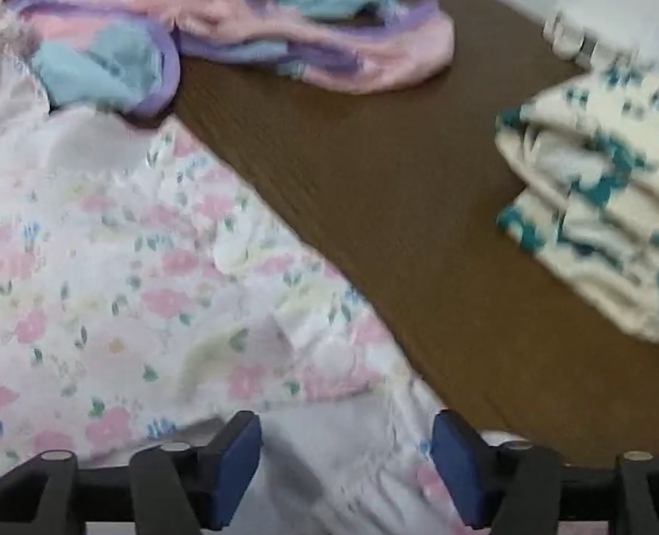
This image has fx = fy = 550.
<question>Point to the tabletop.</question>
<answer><421, 204></answer>
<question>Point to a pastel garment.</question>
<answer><274, 28></answer>
